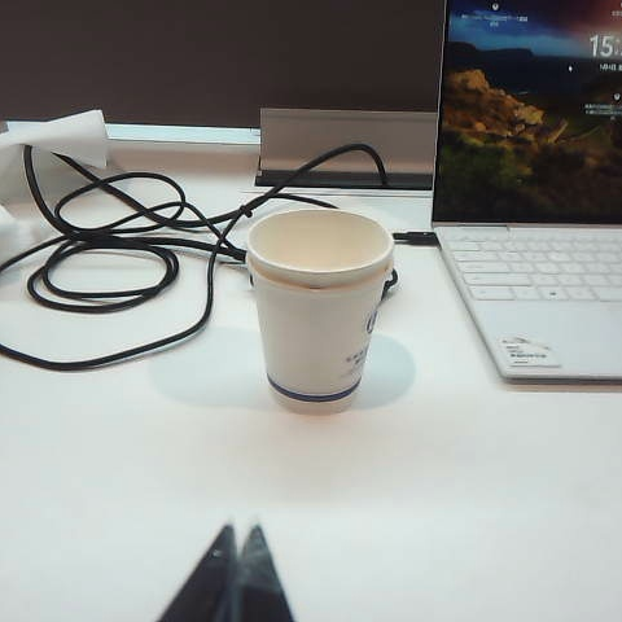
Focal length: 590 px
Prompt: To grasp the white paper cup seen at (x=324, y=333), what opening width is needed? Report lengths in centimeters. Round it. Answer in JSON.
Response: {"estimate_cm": 6}

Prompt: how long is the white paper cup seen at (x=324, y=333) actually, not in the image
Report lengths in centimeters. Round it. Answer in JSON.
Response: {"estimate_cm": 11}

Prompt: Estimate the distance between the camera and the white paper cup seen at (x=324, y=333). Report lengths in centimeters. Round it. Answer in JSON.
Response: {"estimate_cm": 29}

